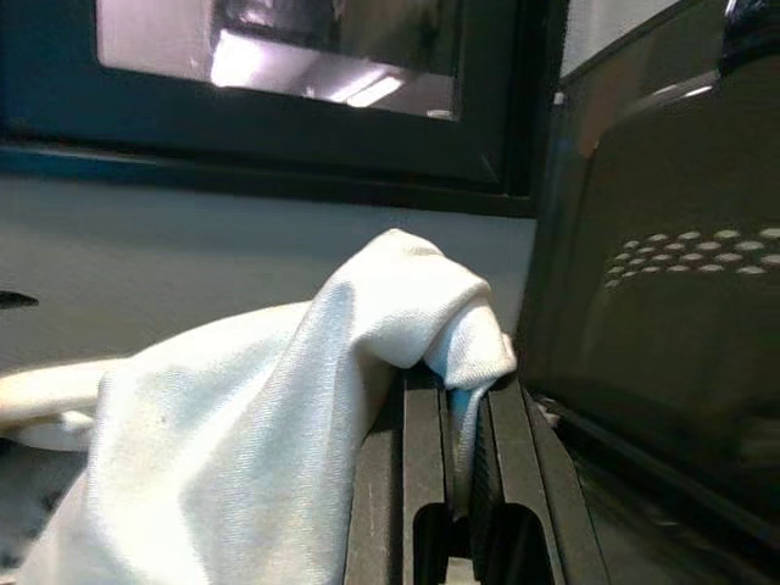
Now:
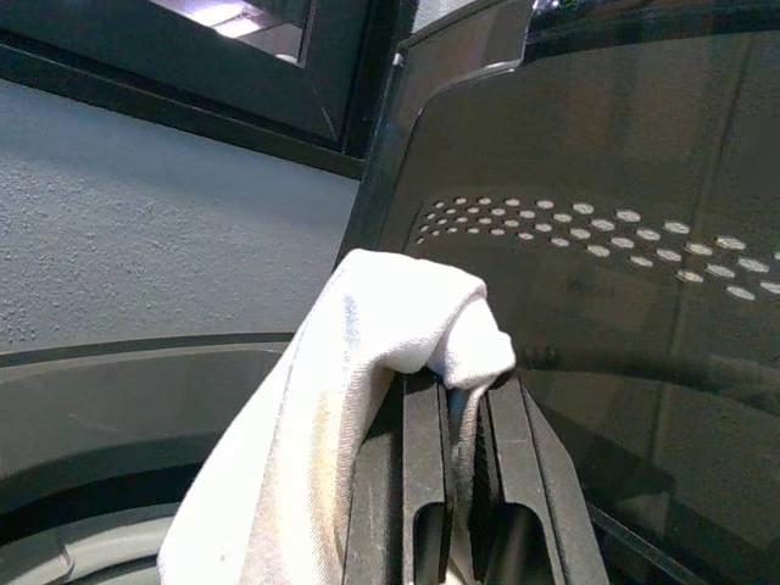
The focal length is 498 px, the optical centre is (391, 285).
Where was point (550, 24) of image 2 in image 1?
[750, 30]
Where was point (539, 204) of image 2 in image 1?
[765, 233]
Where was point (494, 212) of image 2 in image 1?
[704, 246]
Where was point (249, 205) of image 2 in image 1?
hidden
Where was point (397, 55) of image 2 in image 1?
[558, 94]
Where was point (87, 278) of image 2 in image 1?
hidden
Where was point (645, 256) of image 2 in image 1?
out of view
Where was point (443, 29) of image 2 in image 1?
[609, 59]
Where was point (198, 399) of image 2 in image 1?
hidden
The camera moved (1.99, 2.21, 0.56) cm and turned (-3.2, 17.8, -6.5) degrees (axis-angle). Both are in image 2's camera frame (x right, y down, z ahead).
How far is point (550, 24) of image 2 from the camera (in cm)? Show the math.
In image 1: (750, 30)
Lens distortion: small
Without the rotation = (750, 30) rotated by (3.2, -17.8, 6.5) degrees = (582, 66)
Shift in y = 66 - 24 = 42 px
Pixels from centre = 66 - 285 = -219 px
Depth = (focal length × move down - pixels from centre × move ahead) / shift = (498 × 2.21 - (-219) × 0.56) / 42 = (1100.58 - (-122.64)) / 42 = 1223.22 / 42 = 29.1 cm
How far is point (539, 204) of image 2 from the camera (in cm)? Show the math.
In image 1: (765, 233)
Lens distortion: small
Without the rotation = (765, 233) rotated by (3.2, -17.8, 6.5) degrees = (569, 243)
Shift in y = 243 - 204 = 39 px
Pixels from centre = 243 - 285 = -42 px
Depth = (focal length × move down - pixels from centre × move ahead) / shift = (498 × 2.21 - (-42) × 0.56) / 39 = (1100.58 - (-23.52)) / 39 = 1124.1 / 39 = 28.8 cm
